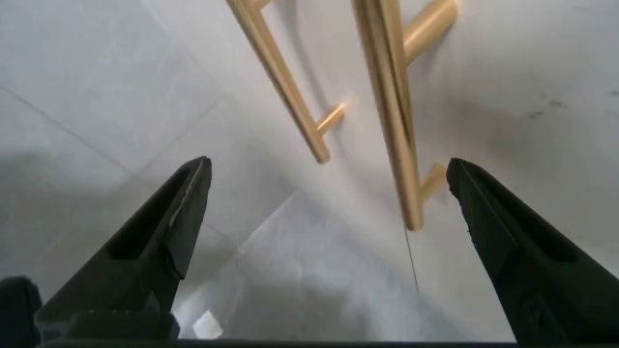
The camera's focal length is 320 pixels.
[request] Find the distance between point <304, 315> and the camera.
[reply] Approx. 72.7 centimeters.
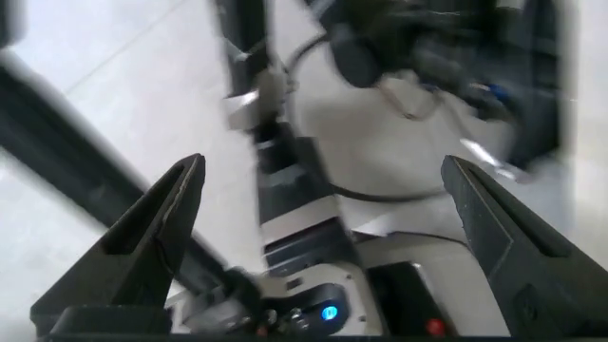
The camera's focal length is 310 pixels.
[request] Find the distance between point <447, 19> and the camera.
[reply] Approx. 24.0 centimeters.
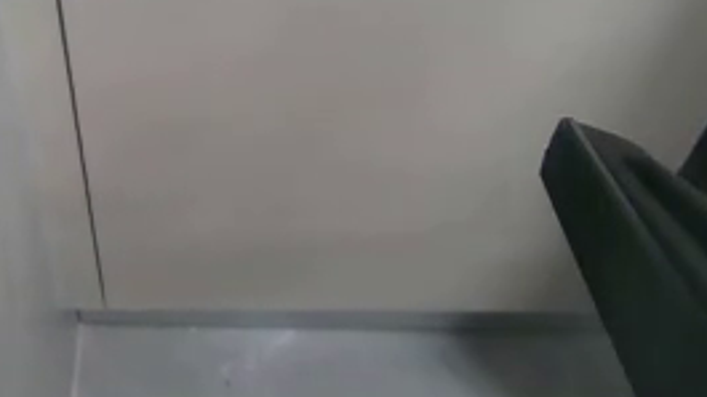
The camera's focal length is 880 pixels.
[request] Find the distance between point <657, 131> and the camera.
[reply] Approx. 65.0 centimeters.
